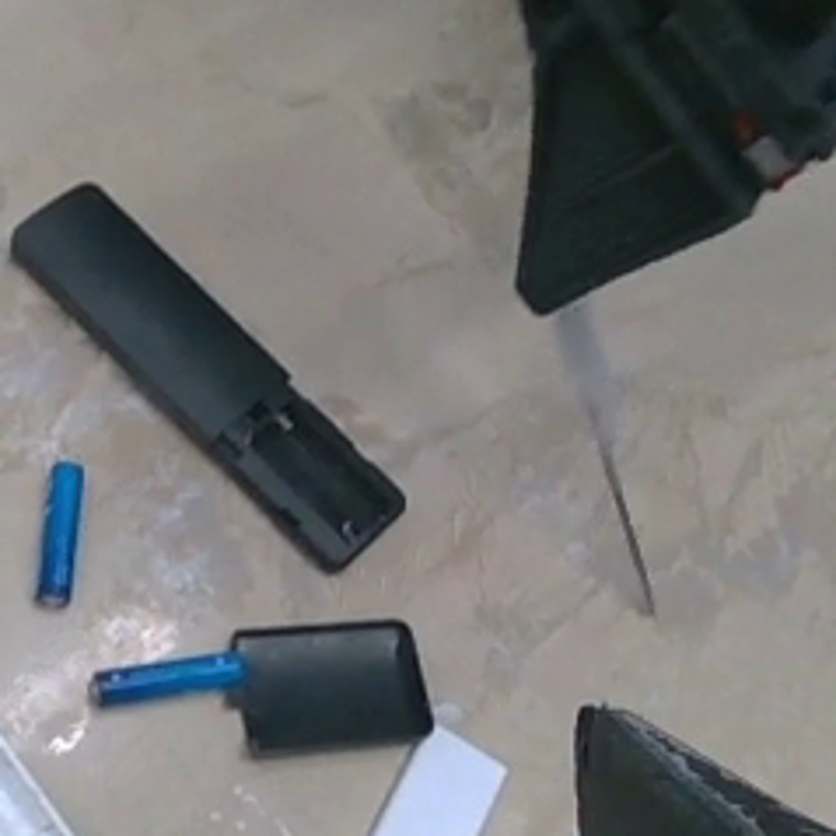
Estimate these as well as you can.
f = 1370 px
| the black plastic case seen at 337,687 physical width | 37mm. |
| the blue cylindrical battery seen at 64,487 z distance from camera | 402mm. |
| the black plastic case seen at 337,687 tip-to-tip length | 56mm. |
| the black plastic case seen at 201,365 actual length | 148mm. |
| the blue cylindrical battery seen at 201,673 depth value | 392mm. |
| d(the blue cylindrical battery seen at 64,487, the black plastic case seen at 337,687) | 99mm. |
